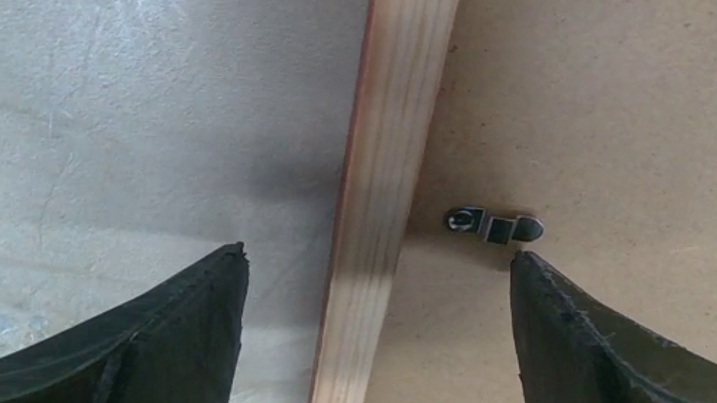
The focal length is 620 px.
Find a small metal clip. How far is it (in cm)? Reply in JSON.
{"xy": [519, 228], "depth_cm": 15.9}
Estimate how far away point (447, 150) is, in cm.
14.6
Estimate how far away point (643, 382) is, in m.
0.07
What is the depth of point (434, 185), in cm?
15.1
